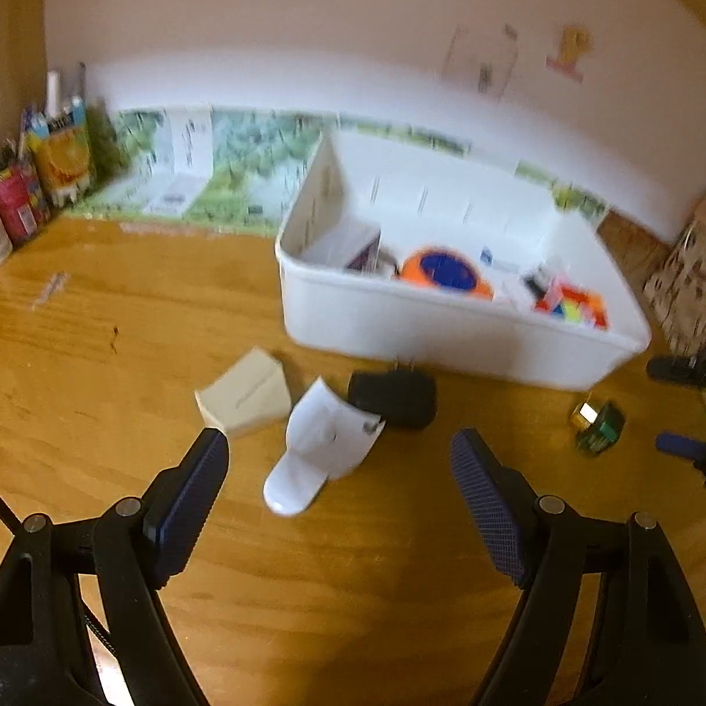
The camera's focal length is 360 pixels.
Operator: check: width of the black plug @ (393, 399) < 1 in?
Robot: No.
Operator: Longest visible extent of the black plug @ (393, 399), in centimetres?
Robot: 6.1 cm.
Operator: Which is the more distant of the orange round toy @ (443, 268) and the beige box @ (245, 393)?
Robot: The orange round toy.
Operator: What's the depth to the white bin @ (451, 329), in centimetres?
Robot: 22.8 cm.
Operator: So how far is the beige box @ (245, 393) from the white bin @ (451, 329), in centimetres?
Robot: 13.8 cm.
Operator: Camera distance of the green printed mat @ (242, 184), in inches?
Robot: 15.8 in.
